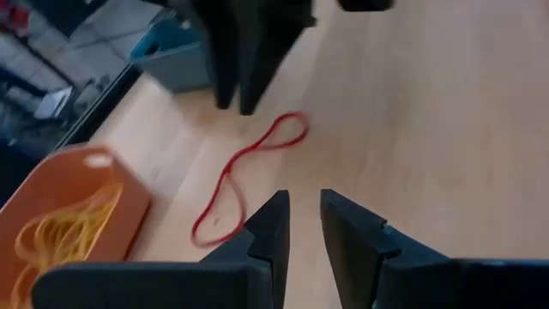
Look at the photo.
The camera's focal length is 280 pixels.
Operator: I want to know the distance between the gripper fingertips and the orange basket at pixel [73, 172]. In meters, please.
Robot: 0.256
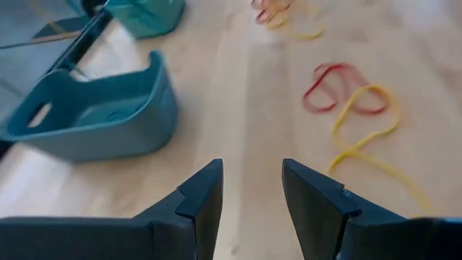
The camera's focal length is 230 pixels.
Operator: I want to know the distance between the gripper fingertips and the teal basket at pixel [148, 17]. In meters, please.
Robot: 0.351
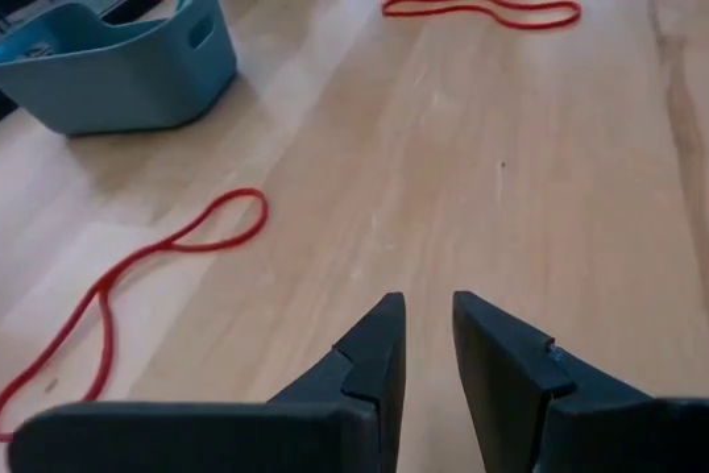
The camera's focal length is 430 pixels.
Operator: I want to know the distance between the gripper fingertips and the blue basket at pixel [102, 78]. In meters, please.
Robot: 0.252
